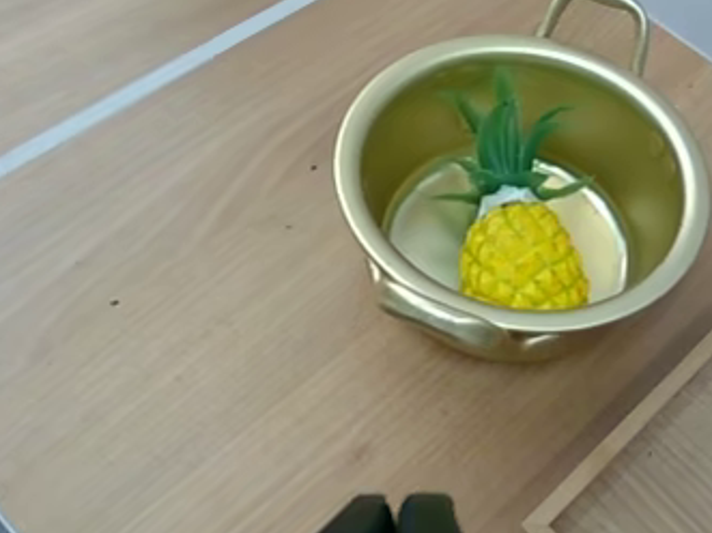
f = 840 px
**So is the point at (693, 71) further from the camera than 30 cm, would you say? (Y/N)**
Y.

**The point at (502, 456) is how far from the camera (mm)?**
364 mm.

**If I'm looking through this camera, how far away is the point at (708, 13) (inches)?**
18.9 in.

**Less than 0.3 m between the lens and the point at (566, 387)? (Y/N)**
N.

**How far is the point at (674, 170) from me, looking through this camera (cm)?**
36.9 cm.

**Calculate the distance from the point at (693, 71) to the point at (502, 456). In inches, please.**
11.0 in.

